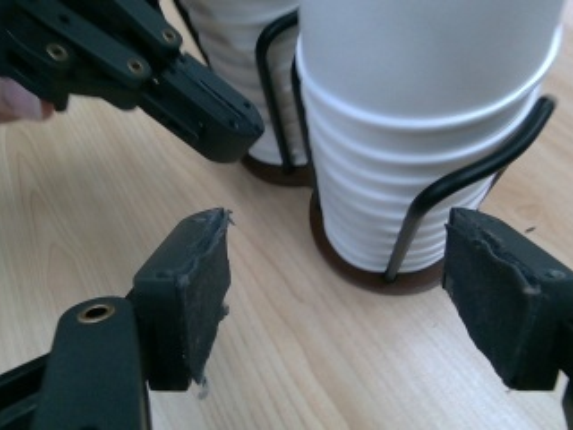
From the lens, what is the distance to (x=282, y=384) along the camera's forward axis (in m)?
0.224

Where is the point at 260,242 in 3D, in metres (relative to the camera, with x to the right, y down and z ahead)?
(-0.017, 0.019, 0.268)

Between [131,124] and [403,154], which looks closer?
[403,154]

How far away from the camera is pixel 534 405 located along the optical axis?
19.6cm

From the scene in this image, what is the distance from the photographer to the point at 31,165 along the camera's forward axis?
1.111 feet

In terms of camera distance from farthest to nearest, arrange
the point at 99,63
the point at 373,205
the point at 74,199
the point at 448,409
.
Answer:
the point at 74,199, the point at 448,409, the point at 373,205, the point at 99,63

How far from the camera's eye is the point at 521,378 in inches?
2.73

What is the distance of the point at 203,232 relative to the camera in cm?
8.5

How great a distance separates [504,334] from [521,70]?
0.268ft

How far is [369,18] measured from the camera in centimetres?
10.1

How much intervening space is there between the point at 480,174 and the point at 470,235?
0.051m

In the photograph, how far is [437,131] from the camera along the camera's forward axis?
0.120 m

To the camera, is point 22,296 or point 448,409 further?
point 22,296

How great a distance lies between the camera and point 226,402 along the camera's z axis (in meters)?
0.224

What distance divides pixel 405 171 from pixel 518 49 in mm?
50

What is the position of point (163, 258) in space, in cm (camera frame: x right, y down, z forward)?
(-2.3, 0.8, 7.4)

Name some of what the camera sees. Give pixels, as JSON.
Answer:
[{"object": "wire holder", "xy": [453, 185]}]

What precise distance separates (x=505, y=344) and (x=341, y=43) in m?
0.090
